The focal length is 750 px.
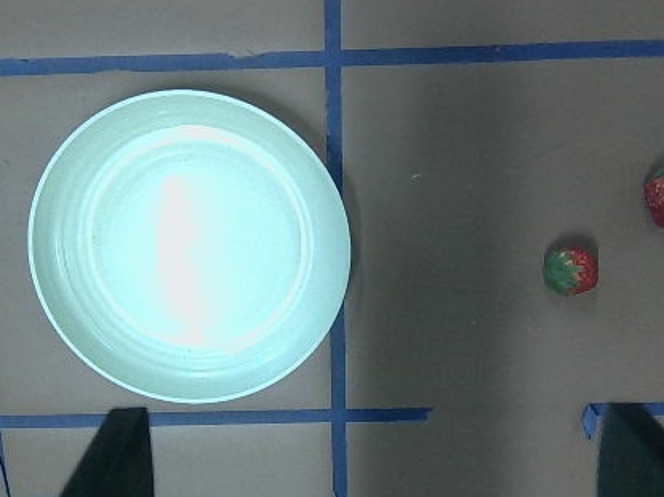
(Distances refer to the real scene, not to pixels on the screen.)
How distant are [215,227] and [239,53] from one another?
0.352 feet

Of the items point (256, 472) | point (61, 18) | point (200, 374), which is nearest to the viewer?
point (61, 18)

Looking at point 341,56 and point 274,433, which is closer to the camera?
point 341,56

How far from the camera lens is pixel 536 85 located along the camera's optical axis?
454 mm

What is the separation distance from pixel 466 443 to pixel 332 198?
198 mm

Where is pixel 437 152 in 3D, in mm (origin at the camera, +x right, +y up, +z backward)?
(65, 59, -464)

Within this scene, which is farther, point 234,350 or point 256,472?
point 256,472

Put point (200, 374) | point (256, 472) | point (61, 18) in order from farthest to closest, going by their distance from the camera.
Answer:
point (256, 472) → point (200, 374) → point (61, 18)

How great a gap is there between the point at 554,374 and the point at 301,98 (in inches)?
9.71

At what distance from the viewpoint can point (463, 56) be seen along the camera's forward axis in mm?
450

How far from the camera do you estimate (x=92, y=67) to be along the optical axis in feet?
1.47

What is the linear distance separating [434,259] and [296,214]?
0.306ft

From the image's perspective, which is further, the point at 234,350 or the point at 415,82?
the point at 234,350

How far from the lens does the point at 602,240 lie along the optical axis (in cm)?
47.9

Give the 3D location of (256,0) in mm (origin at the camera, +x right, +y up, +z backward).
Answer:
(-44, 146, -441)

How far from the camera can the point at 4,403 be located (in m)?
0.50

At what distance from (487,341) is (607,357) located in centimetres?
8.1

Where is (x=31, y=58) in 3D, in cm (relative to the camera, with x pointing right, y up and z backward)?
(-18.1, 11.5, -44.7)

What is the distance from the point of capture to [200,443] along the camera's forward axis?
51.2cm

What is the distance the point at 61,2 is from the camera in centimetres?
44.0

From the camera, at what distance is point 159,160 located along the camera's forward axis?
45.5cm

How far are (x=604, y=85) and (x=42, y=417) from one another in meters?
0.42

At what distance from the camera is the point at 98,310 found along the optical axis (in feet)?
1.56
